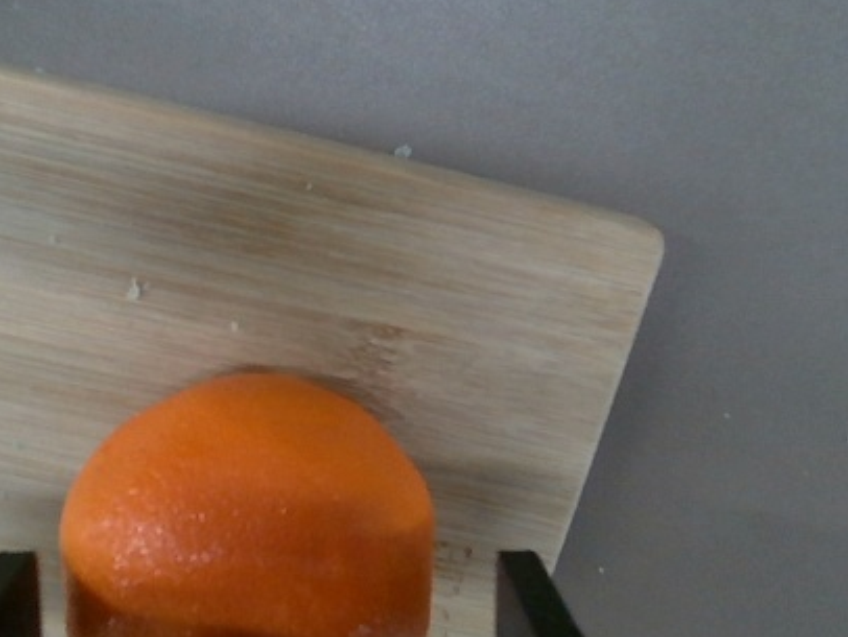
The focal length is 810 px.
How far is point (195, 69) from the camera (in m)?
0.180
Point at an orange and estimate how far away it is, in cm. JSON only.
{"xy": [247, 539], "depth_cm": 13.4}
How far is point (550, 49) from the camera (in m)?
0.180
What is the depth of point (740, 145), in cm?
18.5
